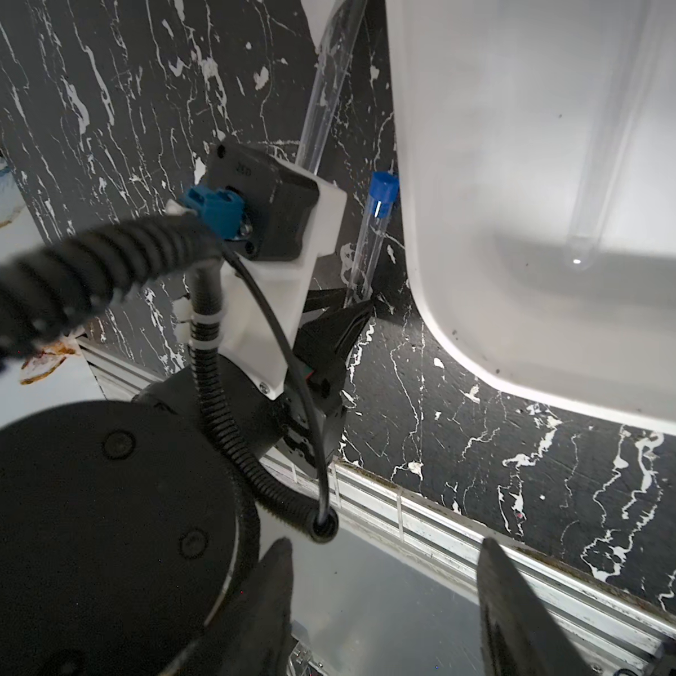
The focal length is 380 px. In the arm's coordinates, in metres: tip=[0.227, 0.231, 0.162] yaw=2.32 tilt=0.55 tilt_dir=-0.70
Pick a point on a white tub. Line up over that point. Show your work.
White tub: pixel (445, 328)
Going straight down, the gripper lands at: (497, 374)
Gap right in the image ≈ -0.025 m
Gap up in the image ≈ 0.014 m
Image right, in the arm's axes = (cos(yaw), sin(yaw)) = (cos(2.32), sin(2.32)) = (-0.681, 0.732)
Image up, in the arm's axes = (-sin(yaw), cos(yaw)) = (-0.732, -0.681)
Move = gap right × image right + gap up × image up = -0.025 × (-0.681, 0.732) + 0.014 × (-0.732, -0.681) = (0.007, -0.028) m
Target = tip + move = (0.227, 0.231) + (0.007, -0.028) = (0.234, 0.203) m
Length of the move = √(0.007² + (-0.028)²) = 0.029 m
Lined up before moving (within 0.02 m)? 0.029 ≥ 0.02, so no
